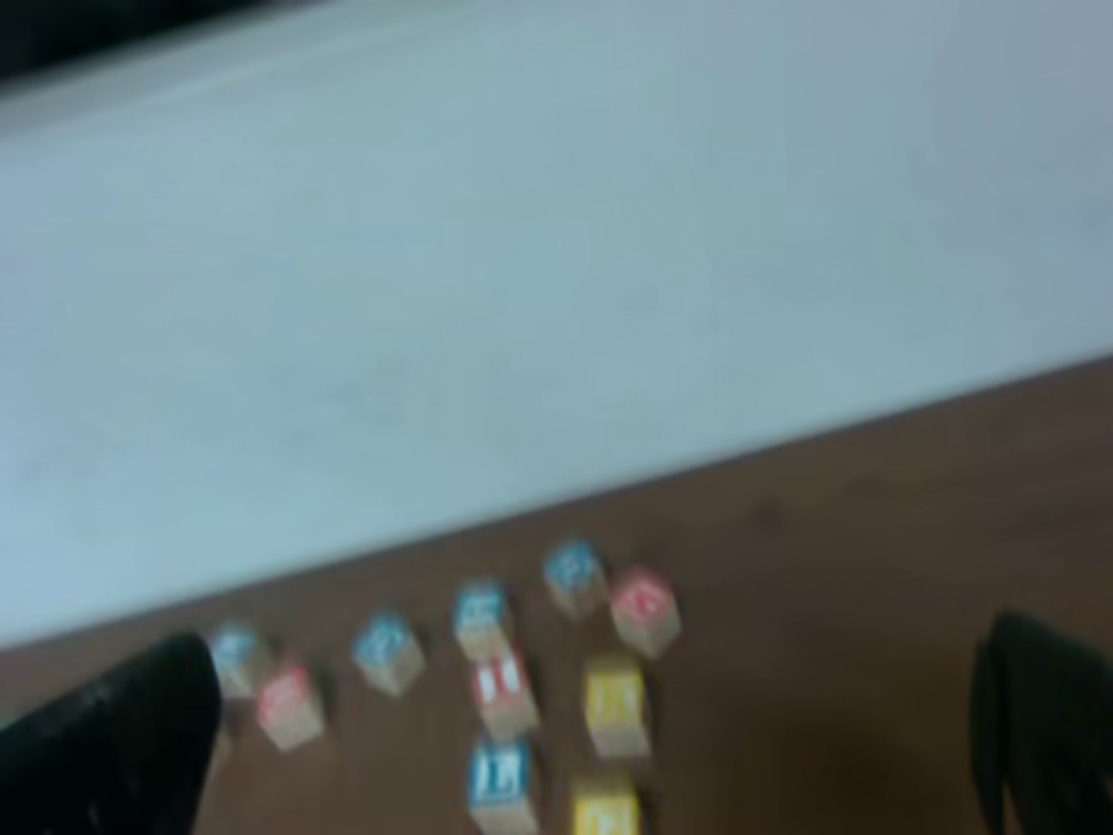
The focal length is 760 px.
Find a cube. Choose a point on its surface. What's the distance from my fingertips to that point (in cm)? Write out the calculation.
Where the fingertips would meet: at (582, 690), depth ≈ 9.5 cm
Cube: at (388, 650), depth ≈ 47.9 cm
Forward = object depth - fingertip depth = 47.9 - 9.5 = 38.4 cm
Right of the fingertips ≈ -12.5 cm
Down from the fingertips ≈ 11.6 cm
Straight-line distance = sqrt(forward^2 + right^2 + down^2) = sqrt(38.4^2 + (-12.5)^2 + 11.6^2) = 42.0 cm
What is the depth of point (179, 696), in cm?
8.4
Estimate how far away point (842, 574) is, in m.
0.479
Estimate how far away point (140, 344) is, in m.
0.508
